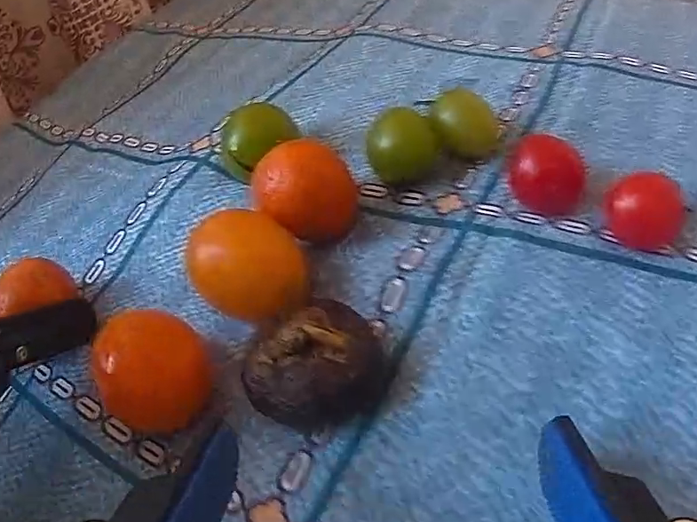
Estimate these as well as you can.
> A crop window is centered on the green tomato near (x=401, y=145). To re-center it on the orange fruit near (x=244, y=261), which way should it slide, right or left?
left
> Suppose this picture is shown in an ordinary, unmirrored preview. Does the green tomato near (x=401, y=145) appear on the left or right side of the orange fruit near (x=244, y=261)?
right
